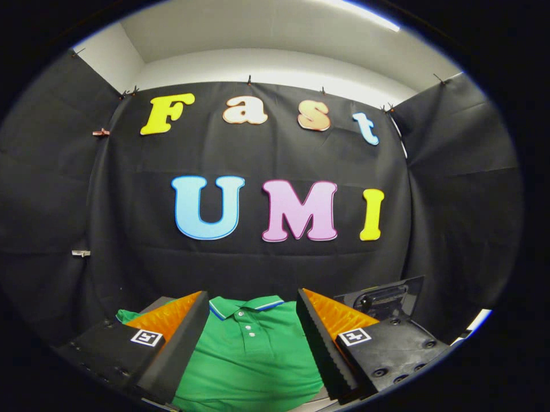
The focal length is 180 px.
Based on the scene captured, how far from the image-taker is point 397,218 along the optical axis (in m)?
0.994

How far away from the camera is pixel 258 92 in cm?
86.3

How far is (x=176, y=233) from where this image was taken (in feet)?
2.344

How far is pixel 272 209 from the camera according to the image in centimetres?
81.3

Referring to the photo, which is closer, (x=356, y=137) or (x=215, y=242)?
(x=215, y=242)

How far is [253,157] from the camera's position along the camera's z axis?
0.820 m

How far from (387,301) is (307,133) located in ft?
3.053

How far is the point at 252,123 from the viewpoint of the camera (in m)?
0.835

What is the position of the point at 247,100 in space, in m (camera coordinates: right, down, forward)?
(-0.131, -0.660, 0.843)

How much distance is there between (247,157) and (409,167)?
1174mm

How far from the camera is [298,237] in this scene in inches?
32.69

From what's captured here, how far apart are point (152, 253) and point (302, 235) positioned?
709 mm

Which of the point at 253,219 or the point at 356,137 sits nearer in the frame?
the point at 253,219

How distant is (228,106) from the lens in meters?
0.813

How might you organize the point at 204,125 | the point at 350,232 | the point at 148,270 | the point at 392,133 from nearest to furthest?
the point at 148,270, the point at 204,125, the point at 350,232, the point at 392,133

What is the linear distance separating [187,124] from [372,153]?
107.9 cm

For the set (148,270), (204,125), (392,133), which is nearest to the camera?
(148,270)

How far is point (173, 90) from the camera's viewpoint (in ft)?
2.435

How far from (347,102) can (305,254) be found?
3.868 ft

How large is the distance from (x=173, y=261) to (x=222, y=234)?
0.276 m

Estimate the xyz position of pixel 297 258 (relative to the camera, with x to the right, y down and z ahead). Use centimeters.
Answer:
(10.9, 27.7, 82.2)

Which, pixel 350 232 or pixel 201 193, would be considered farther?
pixel 350 232

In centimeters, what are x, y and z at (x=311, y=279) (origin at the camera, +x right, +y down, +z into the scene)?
(18.5, 40.9, 82.4)
